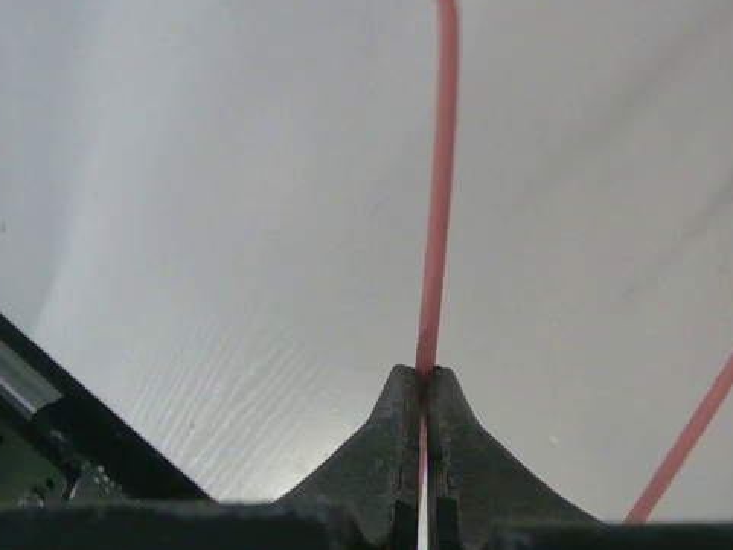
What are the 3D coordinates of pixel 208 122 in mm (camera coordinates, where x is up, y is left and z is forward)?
(66, 67, 296)

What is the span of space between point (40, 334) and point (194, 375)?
0.101 m

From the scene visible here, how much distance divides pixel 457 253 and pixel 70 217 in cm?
20.2

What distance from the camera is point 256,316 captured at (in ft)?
1.029

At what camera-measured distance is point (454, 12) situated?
0.239 meters

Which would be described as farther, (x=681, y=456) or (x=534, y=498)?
(x=681, y=456)

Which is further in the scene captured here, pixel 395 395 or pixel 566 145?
pixel 566 145

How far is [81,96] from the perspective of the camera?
0.321 metres

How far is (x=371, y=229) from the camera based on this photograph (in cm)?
27.7

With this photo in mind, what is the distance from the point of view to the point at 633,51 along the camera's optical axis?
0.712 ft

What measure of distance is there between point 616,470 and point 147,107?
0.845 ft

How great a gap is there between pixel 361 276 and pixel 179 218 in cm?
9.5

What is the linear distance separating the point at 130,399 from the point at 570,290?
9.60 inches

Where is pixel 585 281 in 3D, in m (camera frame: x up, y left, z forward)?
(-0.002, -0.084, 0.244)

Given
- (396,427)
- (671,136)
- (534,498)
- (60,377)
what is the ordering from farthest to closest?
(60,377) → (671,136) → (396,427) → (534,498)

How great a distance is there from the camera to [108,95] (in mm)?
314

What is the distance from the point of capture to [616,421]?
0.832 feet

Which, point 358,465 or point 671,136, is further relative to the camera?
point 671,136

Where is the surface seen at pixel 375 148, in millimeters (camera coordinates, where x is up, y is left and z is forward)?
(50, -5, 266)

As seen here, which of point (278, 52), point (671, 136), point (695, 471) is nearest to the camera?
point (671, 136)

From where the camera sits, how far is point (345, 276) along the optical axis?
0.288 m

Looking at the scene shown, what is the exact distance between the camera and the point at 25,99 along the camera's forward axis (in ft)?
1.102

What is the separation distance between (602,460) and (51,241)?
0.955ft
